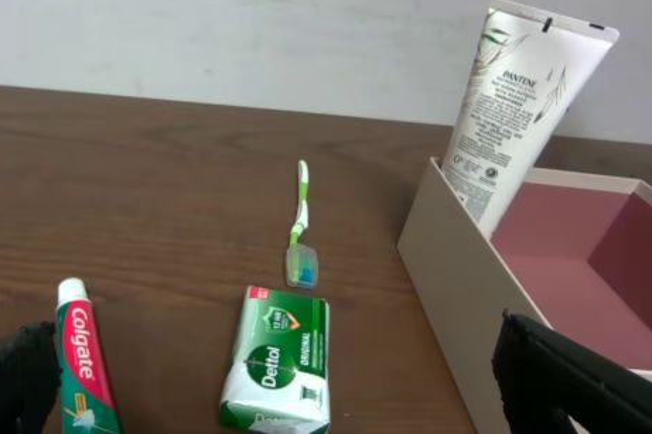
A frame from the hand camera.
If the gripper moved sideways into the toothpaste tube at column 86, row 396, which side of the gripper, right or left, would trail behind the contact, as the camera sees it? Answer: right
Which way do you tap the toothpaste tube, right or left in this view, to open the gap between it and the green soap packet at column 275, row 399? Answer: left
